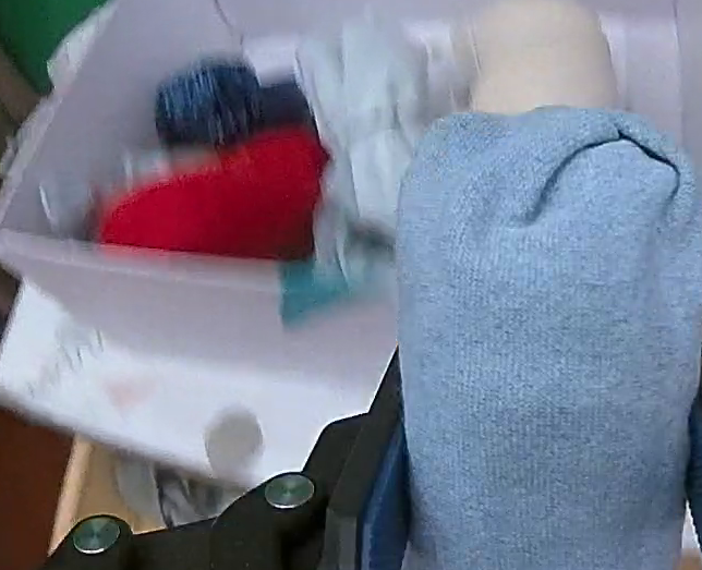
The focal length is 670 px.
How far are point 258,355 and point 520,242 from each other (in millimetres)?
225

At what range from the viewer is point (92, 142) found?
317 millimetres

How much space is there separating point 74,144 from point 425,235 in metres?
0.267

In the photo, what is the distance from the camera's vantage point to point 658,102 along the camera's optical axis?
0.308m

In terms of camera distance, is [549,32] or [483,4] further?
[483,4]

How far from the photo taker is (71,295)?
0.947ft

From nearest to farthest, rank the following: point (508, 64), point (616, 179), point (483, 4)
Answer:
point (616, 179) < point (508, 64) < point (483, 4)

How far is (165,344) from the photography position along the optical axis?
0.320m

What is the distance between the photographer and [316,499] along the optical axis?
8.8 centimetres

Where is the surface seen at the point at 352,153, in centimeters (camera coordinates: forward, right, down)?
(29.0, 0.0, -5.7)

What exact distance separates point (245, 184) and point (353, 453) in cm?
20.3

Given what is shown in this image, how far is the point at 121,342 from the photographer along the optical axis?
1.137 feet

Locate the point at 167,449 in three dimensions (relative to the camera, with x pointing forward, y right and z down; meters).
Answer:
(0.320, -0.095, 0.082)

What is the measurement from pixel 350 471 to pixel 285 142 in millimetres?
236

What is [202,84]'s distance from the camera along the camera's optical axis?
1.069 feet

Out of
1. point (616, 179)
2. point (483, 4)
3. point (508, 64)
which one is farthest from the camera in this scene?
point (483, 4)

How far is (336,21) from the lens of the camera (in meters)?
0.408

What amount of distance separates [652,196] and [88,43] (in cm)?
30.9

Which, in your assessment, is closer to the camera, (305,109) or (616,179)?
(616,179)

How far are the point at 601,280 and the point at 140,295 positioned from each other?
0.208m

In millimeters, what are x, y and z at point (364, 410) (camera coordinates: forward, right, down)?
(293, 4, 55)

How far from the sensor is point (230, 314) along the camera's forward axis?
0.249m
